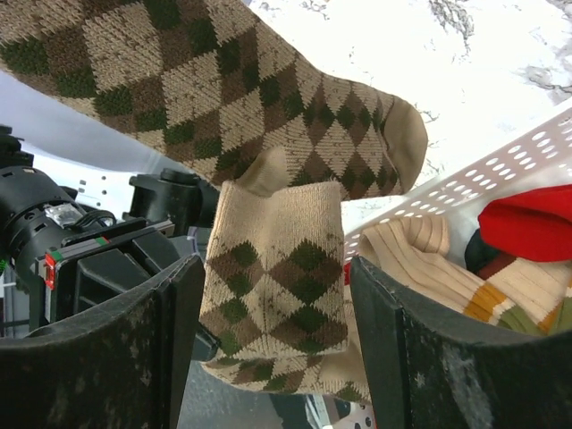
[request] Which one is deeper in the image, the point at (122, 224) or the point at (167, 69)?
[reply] the point at (122, 224)
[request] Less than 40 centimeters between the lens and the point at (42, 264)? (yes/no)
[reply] yes
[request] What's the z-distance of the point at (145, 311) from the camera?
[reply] approx. 9 centimeters
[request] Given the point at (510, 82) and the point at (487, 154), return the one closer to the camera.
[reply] the point at (487, 154)
